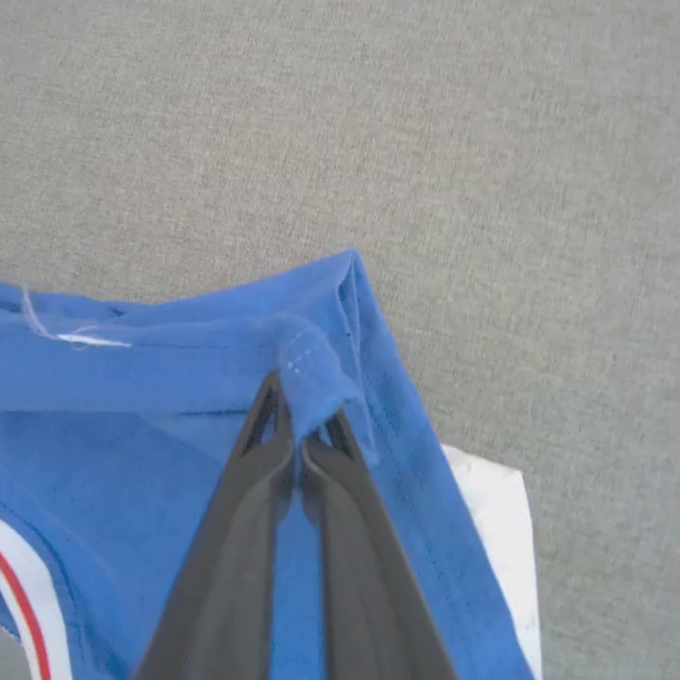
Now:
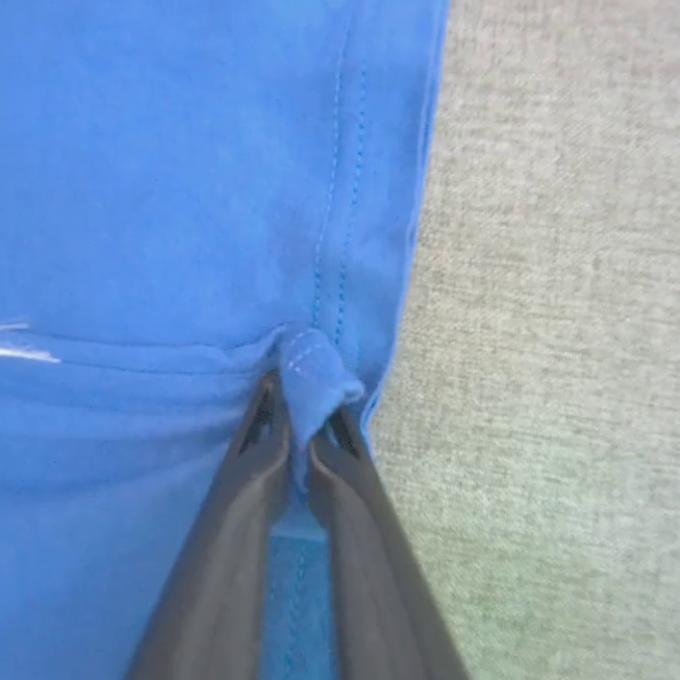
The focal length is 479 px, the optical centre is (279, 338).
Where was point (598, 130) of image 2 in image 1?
[623, 286]
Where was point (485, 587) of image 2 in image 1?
[532, 529]
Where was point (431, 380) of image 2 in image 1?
[513, 408]
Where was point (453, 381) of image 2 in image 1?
[525, 410]
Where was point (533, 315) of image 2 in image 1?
[575, 381]
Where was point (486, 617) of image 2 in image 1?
[531, 548]
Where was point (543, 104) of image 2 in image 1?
[593, 268]
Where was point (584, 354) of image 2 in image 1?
[603, 406]
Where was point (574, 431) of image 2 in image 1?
[593, 448]
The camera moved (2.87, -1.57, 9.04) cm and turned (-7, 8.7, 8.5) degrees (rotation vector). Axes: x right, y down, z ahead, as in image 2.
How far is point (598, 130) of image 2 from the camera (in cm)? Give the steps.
In image 1: (623, 286)
Lens distortion: small
With the camera's turn undone = (623, 286) rotated by (7, -8.7, -8.5) degrees = (516, 191)
Parallax in x = 516 − 598 = -82 px
Pixels from centre = 516 − 279 = 237 px
Depth = (focal length × move right − pixels from centre × move ahead) / parallax = (479 × 2.87 − 237 × 9.04) / (-82) = (1374.73 − 2142.48) / (-82) = -767.75 / (-82) = 9.4 cm
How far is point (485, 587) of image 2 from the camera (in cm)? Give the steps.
In image 1: (532, 529)
Lens distortion: small
With the camera's turn undone = (532, 529) rotated by (7, -8.7, -8.5) degrees = (457, 424)
Parallax in y = 424 − 587 = -163 px
Pixels from centre = 424 − 338 = 86 px
Depth = (focal length × move down − pixels from centre × move ahead) / parallax = (479 × (-1.57) − 86 × 9.04) / (-163) = (-752.03 − 777.44) / (-163) = -1529.47 / (-163) = 9.4 cm
